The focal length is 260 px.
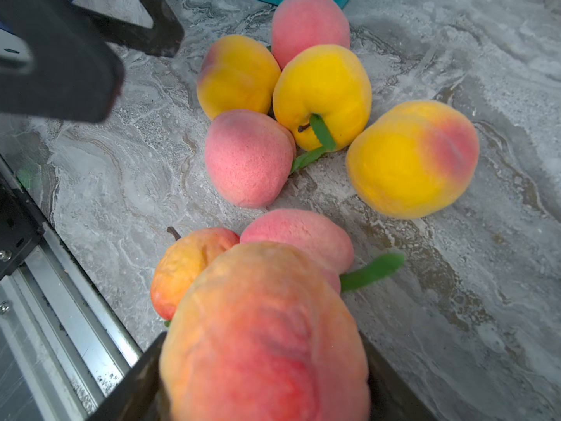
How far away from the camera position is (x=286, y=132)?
212 millimetres

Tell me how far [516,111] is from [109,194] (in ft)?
1.33

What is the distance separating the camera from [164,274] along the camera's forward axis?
0.561ft

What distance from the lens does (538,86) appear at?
23.9 centimetres

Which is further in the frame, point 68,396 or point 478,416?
point 68,396

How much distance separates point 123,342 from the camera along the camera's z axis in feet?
0.75

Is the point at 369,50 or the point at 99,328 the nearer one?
the point at 99,328

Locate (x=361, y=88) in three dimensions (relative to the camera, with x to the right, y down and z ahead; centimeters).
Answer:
(6.1, -8.8, 20.0)

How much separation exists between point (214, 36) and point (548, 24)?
35.5 centimetres

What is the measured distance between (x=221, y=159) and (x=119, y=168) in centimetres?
17.8

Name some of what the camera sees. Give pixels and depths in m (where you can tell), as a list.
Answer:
- loose peaches (321, 94): 0.192 m
- peach (264, 334)

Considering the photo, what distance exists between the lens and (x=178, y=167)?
0.914 feet

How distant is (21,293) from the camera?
25.9 centimetres

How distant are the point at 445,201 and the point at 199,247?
0.16 m

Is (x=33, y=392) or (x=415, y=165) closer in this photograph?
(x=415, y=165)

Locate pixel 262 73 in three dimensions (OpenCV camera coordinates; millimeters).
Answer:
(-17, -114, 226)

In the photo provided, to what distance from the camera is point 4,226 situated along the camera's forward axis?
0.28m

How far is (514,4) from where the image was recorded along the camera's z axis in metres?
0.27
